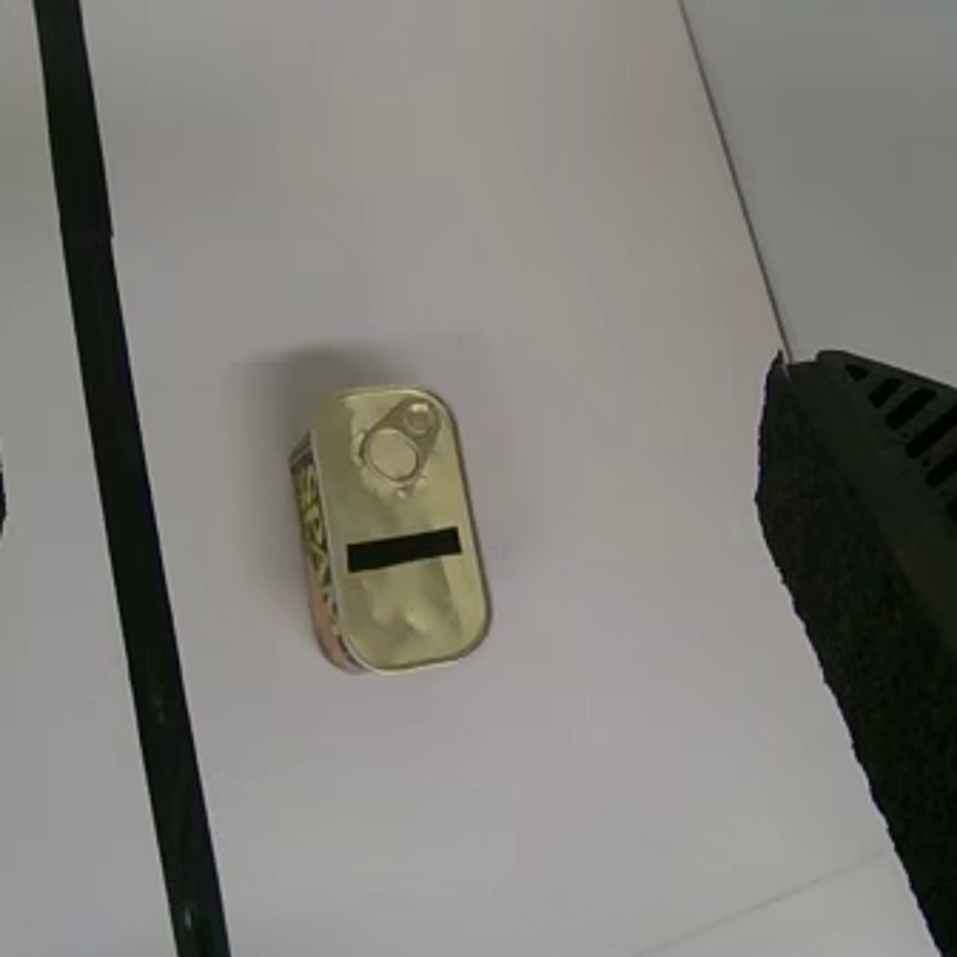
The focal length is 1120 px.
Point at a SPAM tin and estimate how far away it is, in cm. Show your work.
Pixel: (394, 599)
Endpoints: (360, 389), (411, 666)
Size in pixels = sqrt((411 - 360)^2 + (666 - 389)^2) = 282 px
True size: about 9.9 cm
Depth = focal length * true size / size in pixels = 1120 * 9.9 / 282 = 39.3 cm
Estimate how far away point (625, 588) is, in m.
0.469
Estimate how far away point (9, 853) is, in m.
0.365
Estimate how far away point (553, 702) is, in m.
0.443
